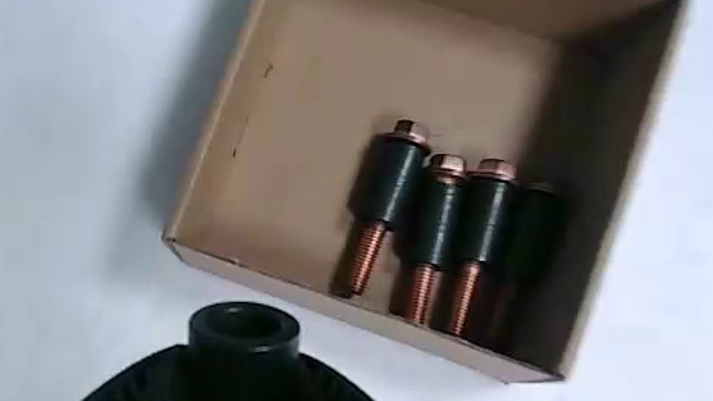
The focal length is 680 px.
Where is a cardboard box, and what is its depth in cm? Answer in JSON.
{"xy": [372, 44], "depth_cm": 30.5}
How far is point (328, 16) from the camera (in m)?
0.308
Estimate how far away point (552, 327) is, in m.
0.250
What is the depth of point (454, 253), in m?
0.277
